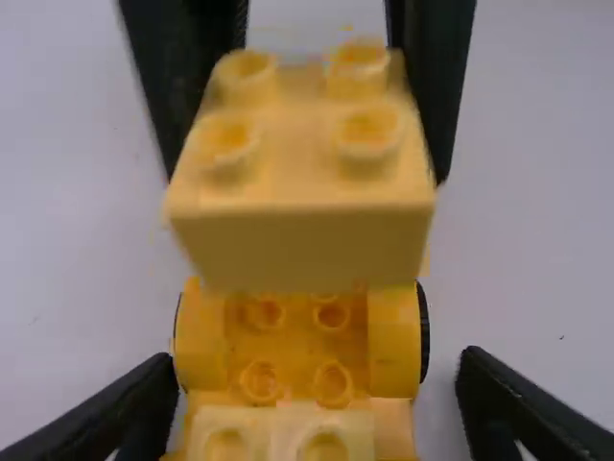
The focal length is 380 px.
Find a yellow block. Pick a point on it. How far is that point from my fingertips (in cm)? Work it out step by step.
Where the fingertips would meet: at (317, 370), depth ≈ 9.5 cm
Yellow block: at (301, 189), depth ≈ 4.7 cm
Ahead = object depth - fingertip depth = 4.7 - 9.5 = -4.8 cm
Right of the fingertips ≈ -0.2 cm
Down from the fingertips ≈ -4.0 cm
Straight-line distance = √(ahead² + right² + down²) = √((-4.8)² + (-0.2)² + (-4.0)²) = 6.3 cm
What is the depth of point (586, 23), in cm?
20.7
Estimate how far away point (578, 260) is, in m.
0.12
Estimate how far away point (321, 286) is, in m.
0.06
